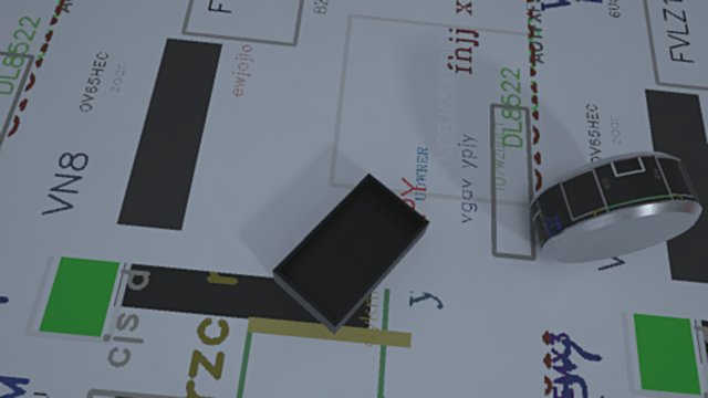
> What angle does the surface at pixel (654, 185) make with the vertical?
89 degrees
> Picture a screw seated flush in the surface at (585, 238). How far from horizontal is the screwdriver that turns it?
0 degrees
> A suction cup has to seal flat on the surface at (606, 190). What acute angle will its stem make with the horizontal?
60 degrees
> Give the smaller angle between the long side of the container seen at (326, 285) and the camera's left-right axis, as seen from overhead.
49 degrees
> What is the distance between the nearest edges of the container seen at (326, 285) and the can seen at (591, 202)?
5.9 cm
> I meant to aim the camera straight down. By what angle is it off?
24 degrees
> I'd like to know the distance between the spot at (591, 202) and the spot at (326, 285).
15.4 cm
